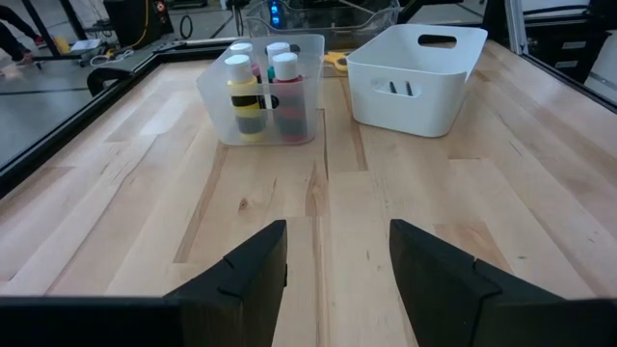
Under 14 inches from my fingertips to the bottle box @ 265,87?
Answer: Yes.
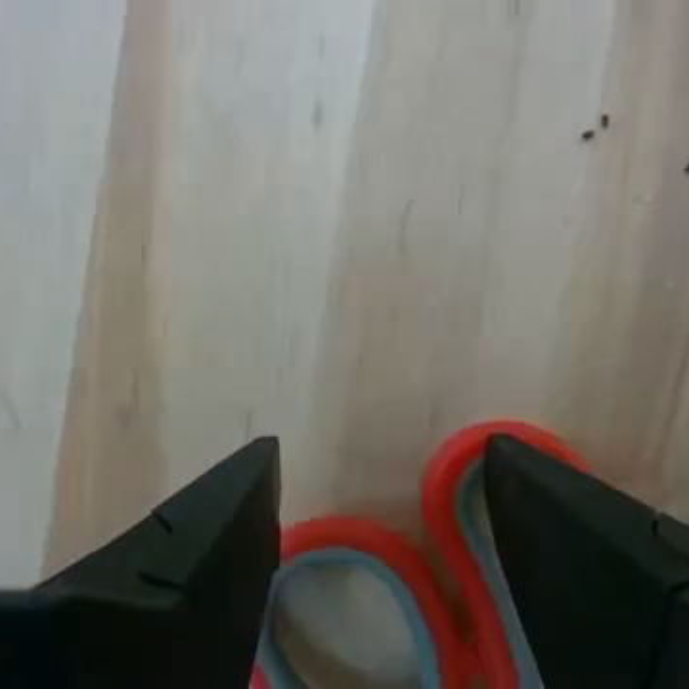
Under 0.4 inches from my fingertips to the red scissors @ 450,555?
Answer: No.
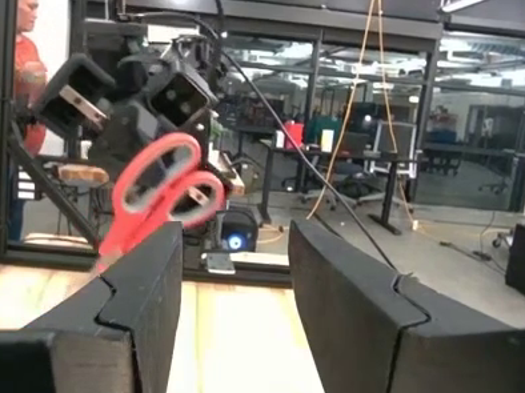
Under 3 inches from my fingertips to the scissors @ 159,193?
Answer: No.
